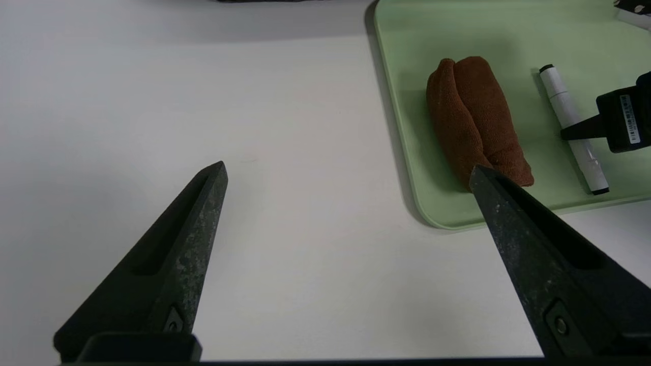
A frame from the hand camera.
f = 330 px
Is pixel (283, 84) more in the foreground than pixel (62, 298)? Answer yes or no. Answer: no
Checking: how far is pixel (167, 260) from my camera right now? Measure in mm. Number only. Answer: 77
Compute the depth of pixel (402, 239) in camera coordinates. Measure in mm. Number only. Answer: 310
